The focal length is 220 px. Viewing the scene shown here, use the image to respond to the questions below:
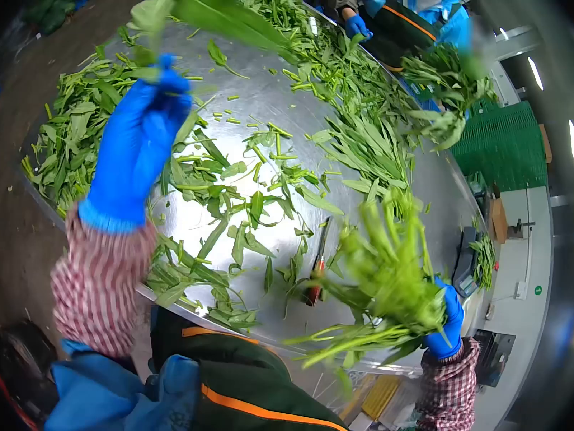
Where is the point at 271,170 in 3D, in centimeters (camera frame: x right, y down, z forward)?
(-3.7, -10.6, 51.4)

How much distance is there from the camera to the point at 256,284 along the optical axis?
0.478 meters

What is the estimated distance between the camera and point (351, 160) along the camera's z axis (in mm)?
617

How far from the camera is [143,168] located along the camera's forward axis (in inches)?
6.28

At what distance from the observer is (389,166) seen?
0.632 meters

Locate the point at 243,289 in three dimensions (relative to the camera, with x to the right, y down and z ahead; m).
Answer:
(-0.096, 0.165, 0.468)

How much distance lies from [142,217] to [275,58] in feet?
2.008

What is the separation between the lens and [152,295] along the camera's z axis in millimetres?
356

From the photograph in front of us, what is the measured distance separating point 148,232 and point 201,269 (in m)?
0.232

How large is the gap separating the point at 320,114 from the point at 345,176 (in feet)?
0.650

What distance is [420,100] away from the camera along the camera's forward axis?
2.332 metres

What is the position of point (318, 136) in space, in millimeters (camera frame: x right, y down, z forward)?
(89, -222, 587)

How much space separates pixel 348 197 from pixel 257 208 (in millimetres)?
275

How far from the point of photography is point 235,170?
1.544ft

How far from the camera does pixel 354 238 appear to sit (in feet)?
0.715

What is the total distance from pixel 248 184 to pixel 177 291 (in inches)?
10.99

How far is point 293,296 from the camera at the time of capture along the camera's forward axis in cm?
50.9
